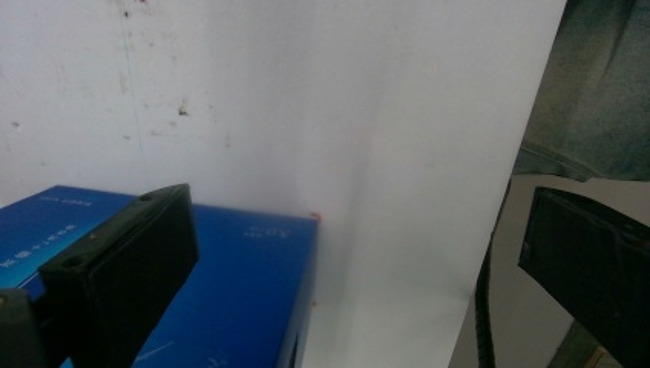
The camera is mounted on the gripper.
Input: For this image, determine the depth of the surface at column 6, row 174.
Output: ~30.5 cm.
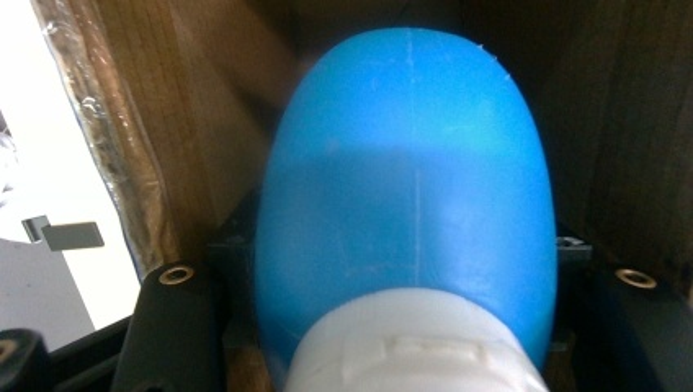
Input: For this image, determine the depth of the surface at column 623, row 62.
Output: ~7.4 cm.
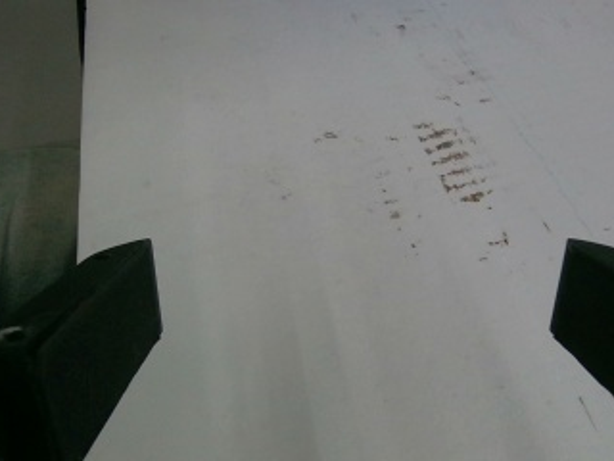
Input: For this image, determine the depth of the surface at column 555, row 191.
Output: ~27.0 cm.
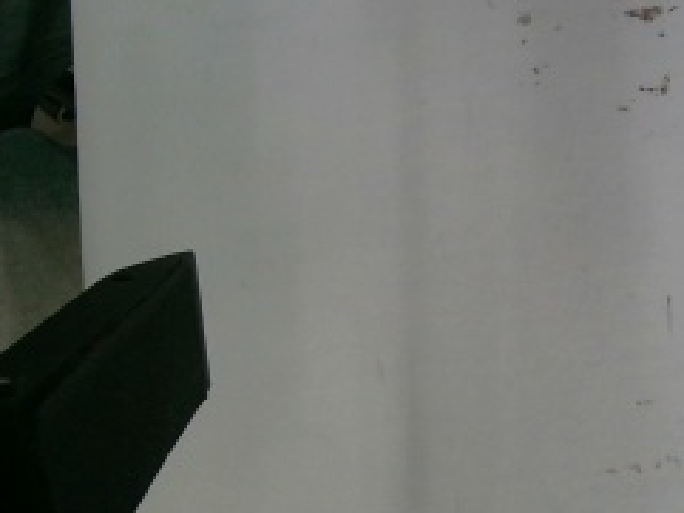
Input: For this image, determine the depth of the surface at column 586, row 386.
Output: ~24.8 cm.
